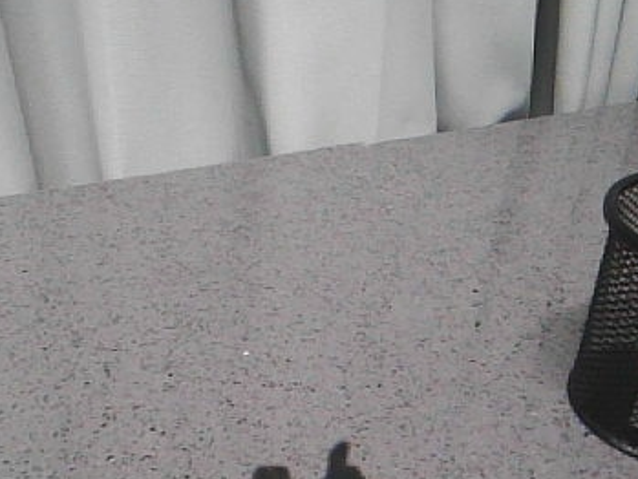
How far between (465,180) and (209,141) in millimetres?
171

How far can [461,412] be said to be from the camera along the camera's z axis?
1.309ft

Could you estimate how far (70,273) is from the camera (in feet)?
1.589

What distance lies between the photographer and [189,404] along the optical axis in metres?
0.397

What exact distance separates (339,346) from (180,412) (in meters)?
0.087

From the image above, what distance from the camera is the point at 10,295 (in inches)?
18.33

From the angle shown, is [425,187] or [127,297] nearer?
[127,297]

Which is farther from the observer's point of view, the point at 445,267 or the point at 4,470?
the point at 445,267

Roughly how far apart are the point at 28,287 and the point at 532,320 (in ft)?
0.861

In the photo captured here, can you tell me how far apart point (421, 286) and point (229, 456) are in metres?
0.162

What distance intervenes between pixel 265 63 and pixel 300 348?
0.235m

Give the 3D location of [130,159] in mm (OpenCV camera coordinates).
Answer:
(-121, -51, 579)

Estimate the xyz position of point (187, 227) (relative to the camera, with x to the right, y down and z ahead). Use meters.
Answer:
(-0.078, -0.007, 0.531)

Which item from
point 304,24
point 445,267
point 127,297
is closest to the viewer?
point 127,297

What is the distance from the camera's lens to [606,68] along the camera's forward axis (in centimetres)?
70.7

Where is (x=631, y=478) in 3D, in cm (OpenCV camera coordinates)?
(12.7, 9.7, 36.6)

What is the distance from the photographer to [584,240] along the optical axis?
53.3cm

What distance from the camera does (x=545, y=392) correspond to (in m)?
0.412

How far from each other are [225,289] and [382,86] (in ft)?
0.709

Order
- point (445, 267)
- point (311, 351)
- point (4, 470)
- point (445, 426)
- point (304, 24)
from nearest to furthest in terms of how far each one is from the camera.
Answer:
point (4, 470) < point (445, 426) < point (311, 351) < point (445, 267) < point (304, 24)

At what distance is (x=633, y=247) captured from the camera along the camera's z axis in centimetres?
34.3

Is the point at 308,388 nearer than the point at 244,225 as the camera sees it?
Yes

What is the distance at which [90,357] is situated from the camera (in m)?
0.423
